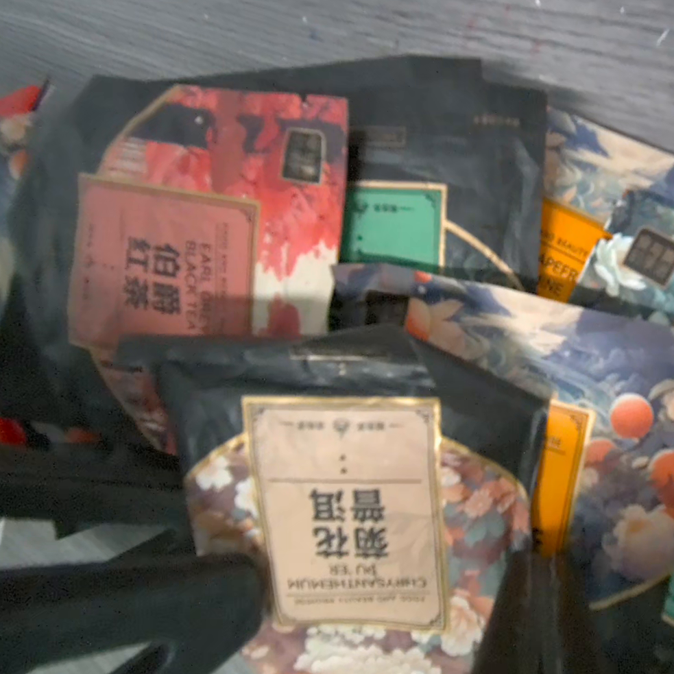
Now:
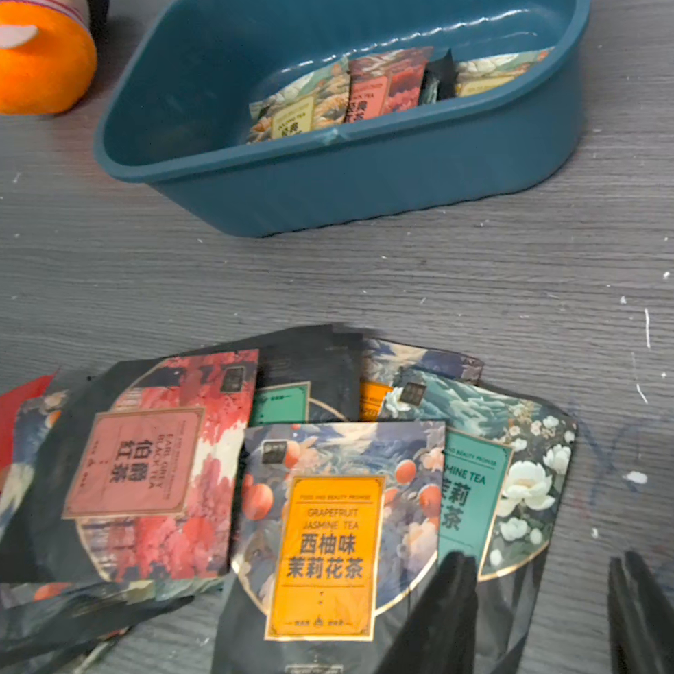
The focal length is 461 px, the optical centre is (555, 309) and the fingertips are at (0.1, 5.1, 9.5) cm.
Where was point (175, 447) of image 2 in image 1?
[217, 269]
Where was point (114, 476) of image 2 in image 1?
[130, 297]
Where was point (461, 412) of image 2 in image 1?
out of view
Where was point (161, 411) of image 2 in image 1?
[183, 194]
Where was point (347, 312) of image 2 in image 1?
[504, 42]
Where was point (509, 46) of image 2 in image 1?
out of view
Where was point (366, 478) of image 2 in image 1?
[553, 407]
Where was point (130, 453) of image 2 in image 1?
[147, 263]
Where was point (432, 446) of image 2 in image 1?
out of view
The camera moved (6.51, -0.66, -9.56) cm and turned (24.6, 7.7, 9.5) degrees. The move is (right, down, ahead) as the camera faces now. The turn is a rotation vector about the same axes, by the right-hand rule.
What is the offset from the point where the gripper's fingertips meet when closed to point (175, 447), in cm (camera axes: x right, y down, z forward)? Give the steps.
In image 1: (217, 269)
Lens distortion: small, but non-square pixels can throw off triangulation
Depth by eye ≈ 17.1 cm
Right of the camera ≈ -14.1 cm
Down from the camera ≈ 4.8 cm
Offset = (right, down, depth) − fingertips = (-14.1, 4.8, 17.1) − (0.1, 5.1, 9.5) = (-14.2, -0.3, 7.6) cm
Between the fingers? no
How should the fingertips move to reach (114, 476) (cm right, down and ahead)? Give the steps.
In image 1: (130, 297)
Lens distortion: small
Without the rotation = (130, 297) rotated by (-24.6, -7.7, -9.5) degrees = (-52, 626)
Shift in x = -52 − 114 = -166 px
Pixels from centre = -52 − 555 = -607 px
Depth = (focal length × move right − pixels from centre × move ahead) ÷ shift = (461 × 6.51 − (-607) × (-9.56)) ÷ (-166) = (3001.11 − 5802.92) ÷ (-166) = -2801.81 ÷ (-166) = 16.9 cm
Right of the camera ≈ -16.2 cm
Down from the camera ≈ 5.7 cm
Offset = (right, down, depth) − fingertips = (-16.2, 5.7, 16.9) − (0.1, 5.1, 9.5) = (-16.3, 0.6, 7.4) cm
Between the fingers? no
